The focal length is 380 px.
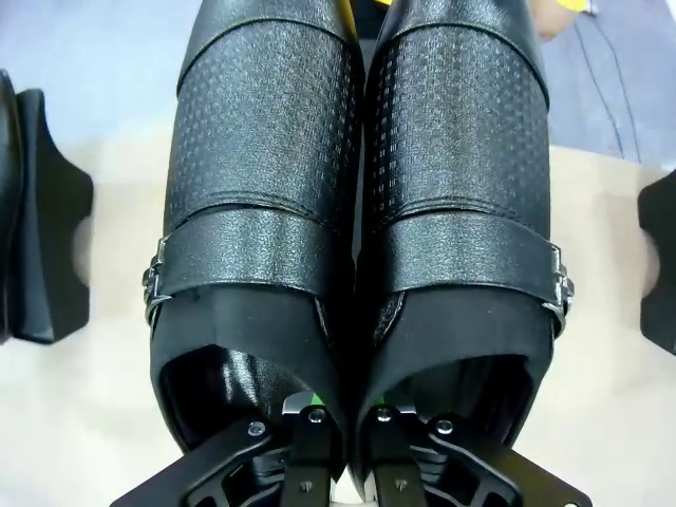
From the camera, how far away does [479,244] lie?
0.091 metres

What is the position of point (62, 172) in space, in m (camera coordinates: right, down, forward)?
(-0.277, -0.089, 0.306)

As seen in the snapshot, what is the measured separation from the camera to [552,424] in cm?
32.1

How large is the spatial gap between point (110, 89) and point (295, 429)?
182.2cm

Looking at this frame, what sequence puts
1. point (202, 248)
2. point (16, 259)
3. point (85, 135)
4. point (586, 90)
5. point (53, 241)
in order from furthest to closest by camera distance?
point (85, 135) > point (586, 90) > point (53, 241) > point (16, 259) > point (202, 248)

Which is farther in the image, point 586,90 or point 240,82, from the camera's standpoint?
point 586,90

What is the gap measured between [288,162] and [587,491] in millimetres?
464

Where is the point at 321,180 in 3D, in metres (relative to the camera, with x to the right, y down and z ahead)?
(-0.005, -0.023, 0.107)

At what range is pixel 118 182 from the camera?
363mm

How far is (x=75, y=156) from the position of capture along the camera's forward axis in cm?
37.0

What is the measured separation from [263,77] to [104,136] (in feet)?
1.229

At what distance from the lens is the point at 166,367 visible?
0.101m

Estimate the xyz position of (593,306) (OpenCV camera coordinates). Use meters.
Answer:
(0.256, 0.046, 0.325)

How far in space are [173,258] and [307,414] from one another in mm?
58

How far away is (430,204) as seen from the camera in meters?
0.100

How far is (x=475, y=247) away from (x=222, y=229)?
0.065 metres

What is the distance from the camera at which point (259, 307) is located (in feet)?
0.304

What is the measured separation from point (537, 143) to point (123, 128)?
166.4cm

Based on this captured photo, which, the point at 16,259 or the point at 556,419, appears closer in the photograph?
the point at 16,259

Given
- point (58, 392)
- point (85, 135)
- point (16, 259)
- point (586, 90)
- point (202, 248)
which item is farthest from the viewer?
point (85, 135)

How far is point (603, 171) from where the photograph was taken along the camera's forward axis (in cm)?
33.3

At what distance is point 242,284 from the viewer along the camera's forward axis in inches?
3.67

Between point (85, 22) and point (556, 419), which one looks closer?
point (556, 419)
